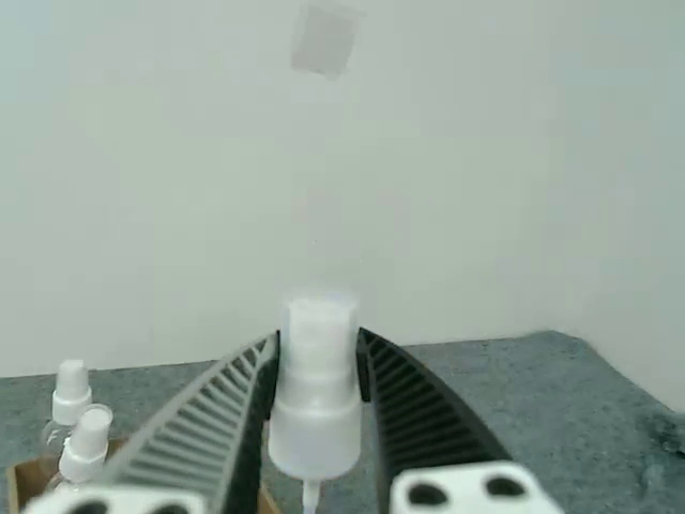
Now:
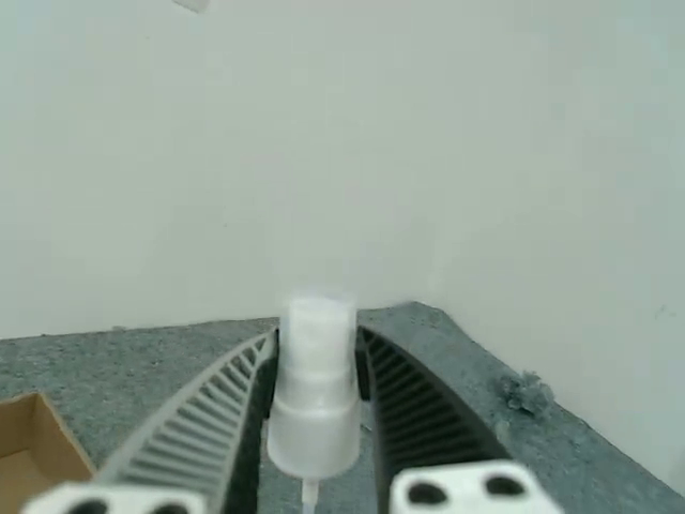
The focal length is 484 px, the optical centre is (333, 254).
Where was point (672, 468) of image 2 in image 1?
out of view
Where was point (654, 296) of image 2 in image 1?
out of view
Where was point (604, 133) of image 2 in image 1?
out of view
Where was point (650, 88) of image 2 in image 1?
out of view
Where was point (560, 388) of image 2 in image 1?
out of view
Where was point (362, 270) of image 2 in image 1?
[493, 297]
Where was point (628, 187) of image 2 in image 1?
out of view
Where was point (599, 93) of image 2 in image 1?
out of view
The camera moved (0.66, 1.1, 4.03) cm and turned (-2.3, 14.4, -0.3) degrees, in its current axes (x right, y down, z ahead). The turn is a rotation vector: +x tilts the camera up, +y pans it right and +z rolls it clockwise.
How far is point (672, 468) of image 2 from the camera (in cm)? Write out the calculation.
In image 1: out of view, so can't triangulate
Depth by eye ~ 55.7 cm
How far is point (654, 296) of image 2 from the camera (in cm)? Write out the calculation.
In image 1: out of view, so can't triangulate
Depth by eye ~ 55.7 cm
